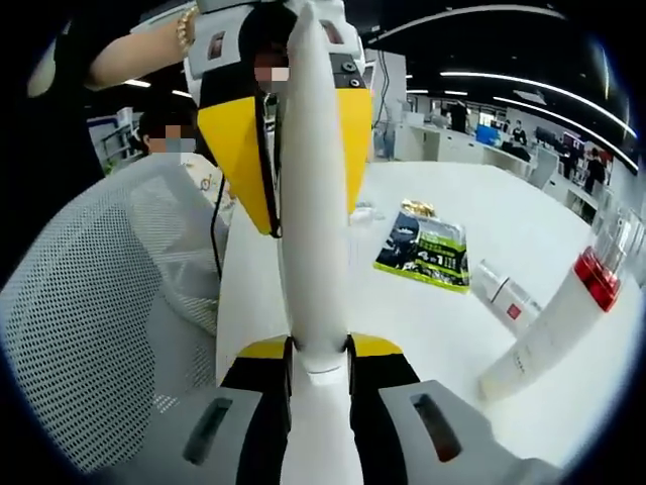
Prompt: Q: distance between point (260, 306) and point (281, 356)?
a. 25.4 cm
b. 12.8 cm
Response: b

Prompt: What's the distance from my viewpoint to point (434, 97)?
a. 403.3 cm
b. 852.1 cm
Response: a

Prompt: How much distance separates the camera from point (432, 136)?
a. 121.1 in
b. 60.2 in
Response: a

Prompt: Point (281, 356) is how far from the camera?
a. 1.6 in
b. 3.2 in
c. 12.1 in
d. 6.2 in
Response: b

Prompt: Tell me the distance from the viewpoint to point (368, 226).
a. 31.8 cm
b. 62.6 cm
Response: a

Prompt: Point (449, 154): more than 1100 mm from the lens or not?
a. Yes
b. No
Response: a

